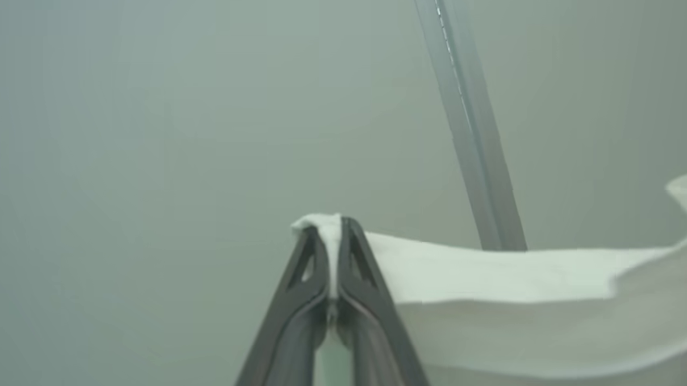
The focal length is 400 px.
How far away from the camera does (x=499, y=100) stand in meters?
0.584

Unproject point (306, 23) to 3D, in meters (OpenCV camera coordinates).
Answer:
(-0.049, -0.232, 0.542)

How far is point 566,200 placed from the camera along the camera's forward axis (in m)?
0.601

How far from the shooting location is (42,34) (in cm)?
49.9

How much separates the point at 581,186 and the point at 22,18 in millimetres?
825

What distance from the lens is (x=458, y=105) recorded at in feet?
1.888

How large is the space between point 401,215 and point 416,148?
97 mm

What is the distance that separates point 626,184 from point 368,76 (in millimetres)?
423

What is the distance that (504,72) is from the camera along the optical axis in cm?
58.5

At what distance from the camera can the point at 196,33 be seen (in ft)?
1.720

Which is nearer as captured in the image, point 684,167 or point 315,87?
point 315,87

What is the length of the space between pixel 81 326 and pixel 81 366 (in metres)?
0.059

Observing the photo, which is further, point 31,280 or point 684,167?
point 684,167

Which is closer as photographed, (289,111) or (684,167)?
(289,111)

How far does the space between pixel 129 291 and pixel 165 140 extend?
0.712 feet

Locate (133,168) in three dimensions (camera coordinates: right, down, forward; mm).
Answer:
(-284, -34, 520)

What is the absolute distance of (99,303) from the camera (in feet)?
1.709

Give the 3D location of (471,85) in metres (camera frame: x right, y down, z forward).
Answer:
(0.184, -0.155, 0.579)

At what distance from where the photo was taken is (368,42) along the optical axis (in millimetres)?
554

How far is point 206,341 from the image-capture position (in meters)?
0.541

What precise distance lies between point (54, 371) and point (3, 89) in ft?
1.311
